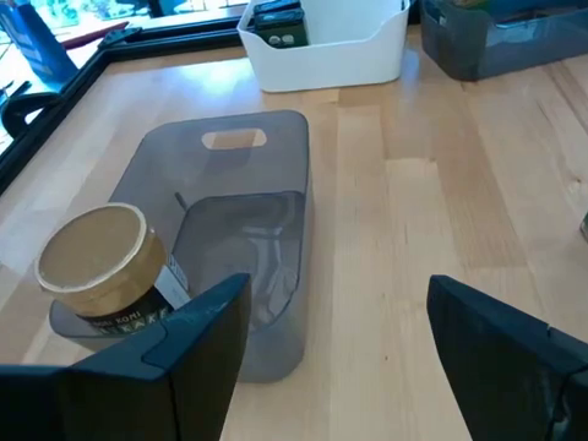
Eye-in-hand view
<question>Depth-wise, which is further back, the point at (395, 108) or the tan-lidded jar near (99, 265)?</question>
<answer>Probably the point at (395, 108).</answer>
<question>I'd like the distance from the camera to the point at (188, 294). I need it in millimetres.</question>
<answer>247 mm from the camera.</answer>
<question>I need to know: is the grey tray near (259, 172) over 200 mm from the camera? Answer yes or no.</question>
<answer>Yes</answer>
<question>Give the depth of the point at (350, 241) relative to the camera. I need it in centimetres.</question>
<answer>Roughly 33.0 cm from the viewpoint.</answer>
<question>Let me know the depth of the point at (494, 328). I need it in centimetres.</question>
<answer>Close to 7.1 cm.</answer>
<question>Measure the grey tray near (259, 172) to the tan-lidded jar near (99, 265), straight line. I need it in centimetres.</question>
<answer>Roughly 18.6 cm in a straight line.</answer>
